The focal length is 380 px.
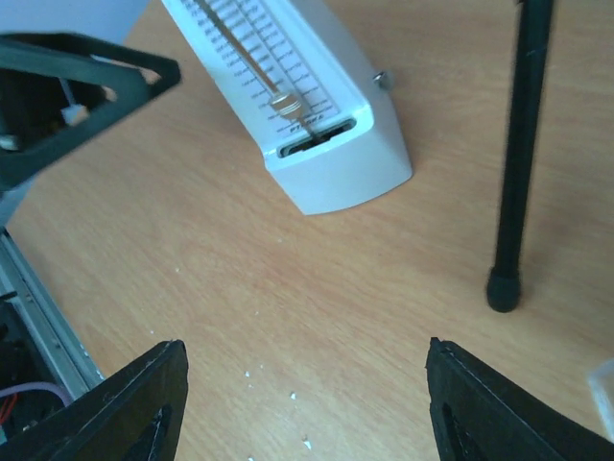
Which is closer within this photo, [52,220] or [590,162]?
[590,162]

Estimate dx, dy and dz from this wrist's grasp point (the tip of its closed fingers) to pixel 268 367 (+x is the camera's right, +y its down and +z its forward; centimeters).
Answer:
(-2.8, 7.0, 18.6)

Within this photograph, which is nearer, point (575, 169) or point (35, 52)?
point (35, 52)

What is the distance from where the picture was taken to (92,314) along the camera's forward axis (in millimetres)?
399

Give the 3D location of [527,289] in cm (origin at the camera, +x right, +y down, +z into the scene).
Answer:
(12.9, 3.6, 21.7)

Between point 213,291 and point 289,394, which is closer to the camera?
point 289,394

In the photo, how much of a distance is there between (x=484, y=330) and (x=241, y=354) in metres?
0.177

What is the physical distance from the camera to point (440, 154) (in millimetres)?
270

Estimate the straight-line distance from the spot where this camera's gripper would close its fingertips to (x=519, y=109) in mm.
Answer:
144

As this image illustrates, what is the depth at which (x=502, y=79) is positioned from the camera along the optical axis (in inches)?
10.47

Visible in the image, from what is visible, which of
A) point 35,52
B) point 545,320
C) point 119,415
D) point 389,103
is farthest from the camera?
point 389,103

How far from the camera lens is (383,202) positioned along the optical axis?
0.917ft

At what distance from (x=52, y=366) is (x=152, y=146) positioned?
0.864 ft

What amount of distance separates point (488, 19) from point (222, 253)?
0.941 ft

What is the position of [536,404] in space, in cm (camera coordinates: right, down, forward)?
(3.8, 2.9, 6.1)

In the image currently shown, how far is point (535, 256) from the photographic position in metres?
0.221

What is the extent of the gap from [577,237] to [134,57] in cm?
29.8

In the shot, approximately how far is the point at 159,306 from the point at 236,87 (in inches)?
8.93

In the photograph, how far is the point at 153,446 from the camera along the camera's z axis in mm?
79

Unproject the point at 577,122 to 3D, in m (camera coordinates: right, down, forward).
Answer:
(0.171, -0.066, 0.233)

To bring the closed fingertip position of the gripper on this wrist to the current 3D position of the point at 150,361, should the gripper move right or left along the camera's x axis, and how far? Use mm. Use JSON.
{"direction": "left", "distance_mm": 33}

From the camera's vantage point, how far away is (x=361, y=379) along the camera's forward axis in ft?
0.806

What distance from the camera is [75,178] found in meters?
0.508

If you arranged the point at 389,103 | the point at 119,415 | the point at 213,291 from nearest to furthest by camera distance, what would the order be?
the point at 119,415 < the point at 389,103 < the point at 213,291

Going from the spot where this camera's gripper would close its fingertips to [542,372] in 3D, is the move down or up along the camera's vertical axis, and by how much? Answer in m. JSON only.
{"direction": "down", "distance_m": 0.044}

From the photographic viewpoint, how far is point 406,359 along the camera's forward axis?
0.237m

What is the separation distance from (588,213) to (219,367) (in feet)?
0.902
